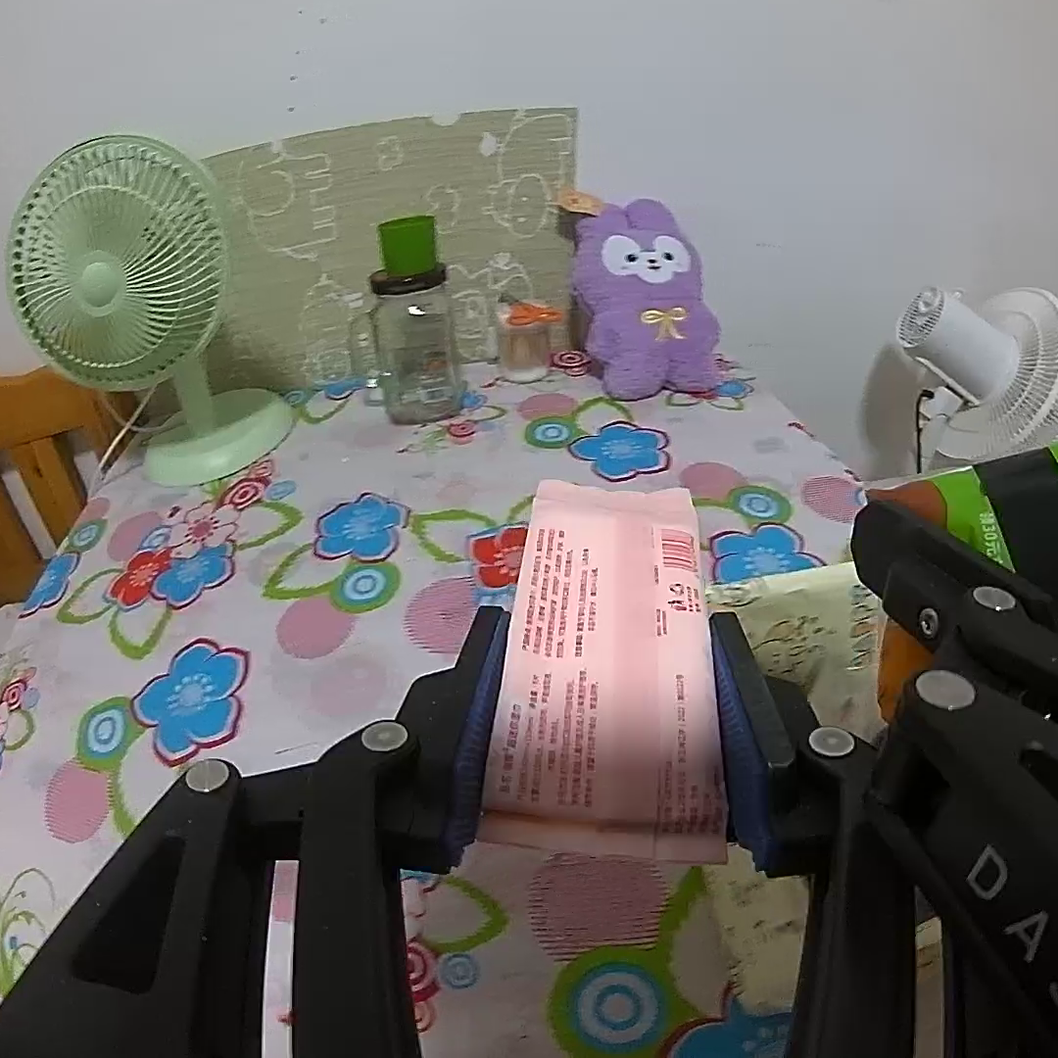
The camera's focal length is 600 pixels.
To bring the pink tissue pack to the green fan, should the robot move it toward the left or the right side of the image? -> Left
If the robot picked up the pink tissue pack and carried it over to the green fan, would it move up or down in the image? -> Up
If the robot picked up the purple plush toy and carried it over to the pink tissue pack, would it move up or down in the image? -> Down
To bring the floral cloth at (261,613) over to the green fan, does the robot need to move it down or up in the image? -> Up
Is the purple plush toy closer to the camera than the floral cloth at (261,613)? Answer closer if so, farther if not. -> Farther
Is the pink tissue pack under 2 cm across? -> No
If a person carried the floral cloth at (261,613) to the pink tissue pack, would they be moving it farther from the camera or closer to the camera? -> Closer
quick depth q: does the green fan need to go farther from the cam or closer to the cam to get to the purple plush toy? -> Farther
